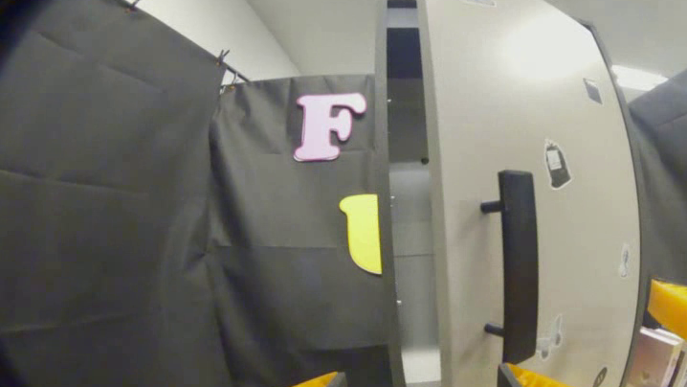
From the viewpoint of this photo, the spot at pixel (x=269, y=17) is 242.4 centimeters away.
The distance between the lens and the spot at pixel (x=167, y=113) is 104.4 centimeters.
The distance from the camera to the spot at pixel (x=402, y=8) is 47.3 centimeters.
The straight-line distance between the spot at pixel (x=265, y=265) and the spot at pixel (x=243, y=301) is 18.5 centimeters.
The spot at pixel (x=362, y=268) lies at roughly 108.1 centimeters from the camera.
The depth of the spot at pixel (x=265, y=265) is 110.0 centimeters.
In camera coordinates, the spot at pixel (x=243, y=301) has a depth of 106.7 centimeters.
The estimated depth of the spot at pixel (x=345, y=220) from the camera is 114.0 centimeters.
